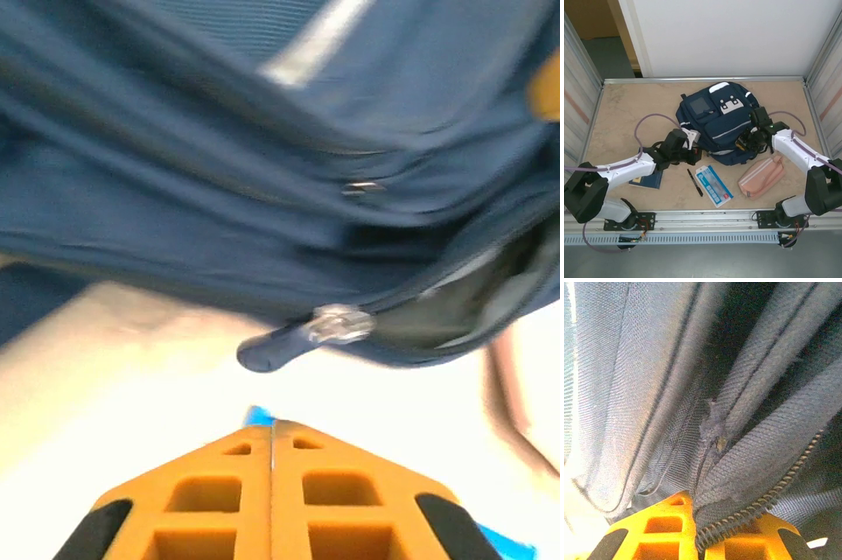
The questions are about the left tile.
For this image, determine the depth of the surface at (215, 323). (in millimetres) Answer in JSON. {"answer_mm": 190}
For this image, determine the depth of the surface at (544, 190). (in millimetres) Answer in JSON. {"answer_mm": 168}
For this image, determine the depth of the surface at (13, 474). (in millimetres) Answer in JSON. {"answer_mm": 145}
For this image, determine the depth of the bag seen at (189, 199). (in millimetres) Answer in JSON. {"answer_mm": 144}
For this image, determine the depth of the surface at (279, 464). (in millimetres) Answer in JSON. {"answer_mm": 73}
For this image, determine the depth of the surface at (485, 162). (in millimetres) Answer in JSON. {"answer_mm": 158}
